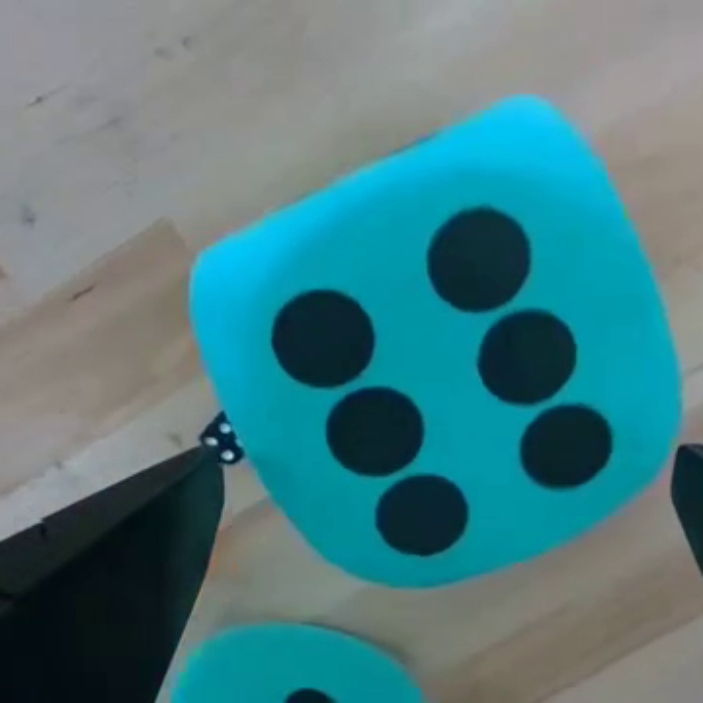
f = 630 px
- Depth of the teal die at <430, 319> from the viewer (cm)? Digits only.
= 10.7
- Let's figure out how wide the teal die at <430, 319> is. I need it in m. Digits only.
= 0.076
